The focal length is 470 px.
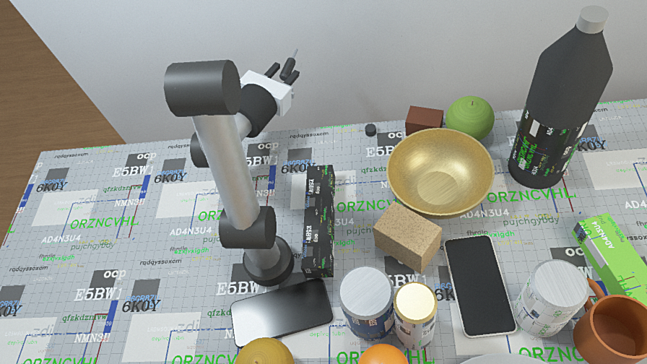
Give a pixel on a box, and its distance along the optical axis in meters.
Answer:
(318, 222), 0.761 meters

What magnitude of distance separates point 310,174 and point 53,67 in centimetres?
193.2

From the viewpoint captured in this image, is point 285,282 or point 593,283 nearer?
point 593,283

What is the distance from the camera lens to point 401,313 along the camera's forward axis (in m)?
0.57

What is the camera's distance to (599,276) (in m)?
0.69

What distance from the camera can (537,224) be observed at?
0.74 m

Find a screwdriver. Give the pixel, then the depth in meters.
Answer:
(288, 66), 0.890 meters

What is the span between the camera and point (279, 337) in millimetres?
707

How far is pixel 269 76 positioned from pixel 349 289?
447 millimetres

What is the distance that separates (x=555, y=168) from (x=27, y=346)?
2.896 ft

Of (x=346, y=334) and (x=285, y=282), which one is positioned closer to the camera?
(x=346, y=334)

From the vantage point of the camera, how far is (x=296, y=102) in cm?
120.2

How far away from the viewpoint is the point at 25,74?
7.237ft

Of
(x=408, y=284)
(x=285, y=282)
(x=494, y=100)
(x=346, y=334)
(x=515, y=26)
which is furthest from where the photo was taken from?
(x=494, y=100)

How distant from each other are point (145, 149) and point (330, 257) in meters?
0.47

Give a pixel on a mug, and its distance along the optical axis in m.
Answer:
(613, 328), 0.642 m

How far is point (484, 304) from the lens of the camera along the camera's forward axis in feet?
2.24

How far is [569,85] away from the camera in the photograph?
586 millimetres

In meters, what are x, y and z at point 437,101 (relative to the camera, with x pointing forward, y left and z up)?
(1.190, -0.288, 0.203)

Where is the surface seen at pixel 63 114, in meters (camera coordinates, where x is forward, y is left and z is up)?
(2.015, 1.106, 0.288)

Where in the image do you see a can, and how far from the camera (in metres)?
(550, 297), 0.562 metres
